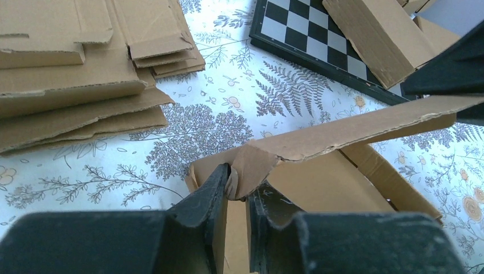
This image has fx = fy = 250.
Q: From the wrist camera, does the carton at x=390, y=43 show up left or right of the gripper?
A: Right, that's it.
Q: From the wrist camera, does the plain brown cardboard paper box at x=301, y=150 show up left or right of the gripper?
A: Right, that's it.
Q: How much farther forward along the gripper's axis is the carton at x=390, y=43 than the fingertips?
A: It's 9.8 inches.
